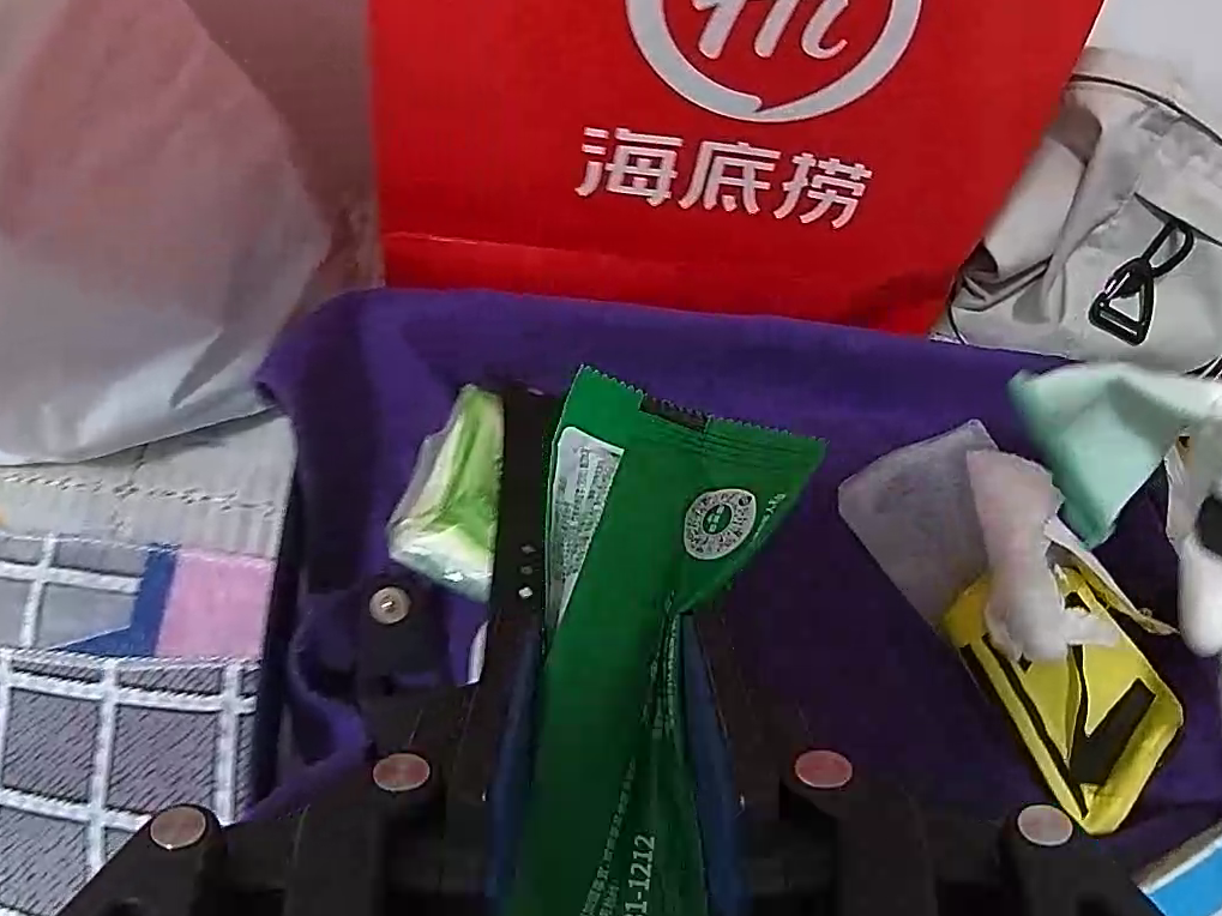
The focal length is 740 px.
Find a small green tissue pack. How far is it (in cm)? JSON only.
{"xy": [446, 506], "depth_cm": 20.1}
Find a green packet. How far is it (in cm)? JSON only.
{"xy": [644, 632], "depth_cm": 11.3}
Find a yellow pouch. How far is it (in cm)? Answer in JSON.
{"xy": [1076, 704], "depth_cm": 20.8}
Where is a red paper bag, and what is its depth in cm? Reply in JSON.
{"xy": [740, 8], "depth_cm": 17.7}
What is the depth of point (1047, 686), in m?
0.210
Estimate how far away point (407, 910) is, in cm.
6.6
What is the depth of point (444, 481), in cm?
20.6
